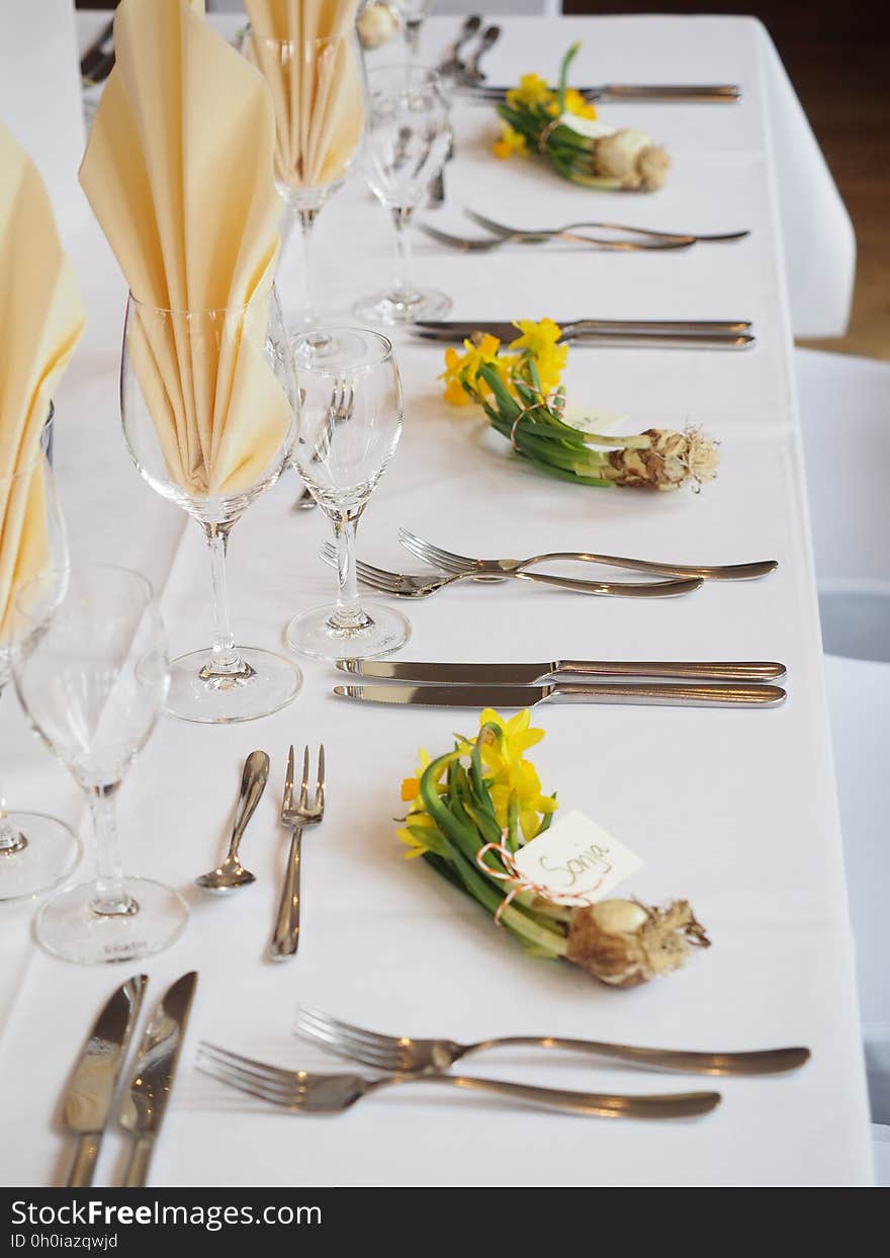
Measured point to point, the surface at 204,1021 and the daffodil bouquet at 497,827 are 15 cm apart.
The daffodil bouquet at 497,827 sits 94 cm from the camera.
From where the picture was taken, the dinner fork at 356,1088 is about 85 cm away.
As the crow flies, the surface at 435,848 to the name card at 575,860 is 6 cm.
Relative to the camera, the surface at 204,1021 sits at a depth of 89 cm.
The estimated depth of the name card from the camera is 94 cm.
